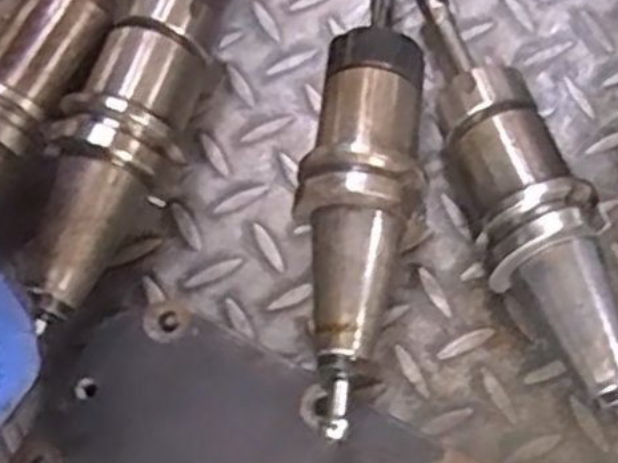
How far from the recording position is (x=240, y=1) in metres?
0.51

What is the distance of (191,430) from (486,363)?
0.464 feet

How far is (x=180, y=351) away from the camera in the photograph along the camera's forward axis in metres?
0.42

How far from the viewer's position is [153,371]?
1.382ft

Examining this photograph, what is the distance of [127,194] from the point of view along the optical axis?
16.75 inches

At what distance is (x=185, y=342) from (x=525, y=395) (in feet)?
0.53

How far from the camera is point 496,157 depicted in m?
0.41

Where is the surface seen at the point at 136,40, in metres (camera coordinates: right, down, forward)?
(-0.081, -0.091, 0.452)

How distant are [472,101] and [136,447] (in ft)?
0.73

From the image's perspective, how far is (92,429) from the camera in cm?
41.5

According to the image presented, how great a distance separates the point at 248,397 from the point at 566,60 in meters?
0.24

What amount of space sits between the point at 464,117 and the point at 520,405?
0.461 ft

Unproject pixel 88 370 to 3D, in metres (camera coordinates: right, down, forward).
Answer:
(-0.101, 0.066, 0.426)

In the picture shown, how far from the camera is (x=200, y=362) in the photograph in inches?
16.50

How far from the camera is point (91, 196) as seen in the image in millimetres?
421

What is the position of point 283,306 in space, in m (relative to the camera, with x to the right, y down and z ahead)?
(-0.012, 0.038, 0.442)

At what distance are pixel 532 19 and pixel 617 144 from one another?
0.08 m

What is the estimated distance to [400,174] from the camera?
396mm
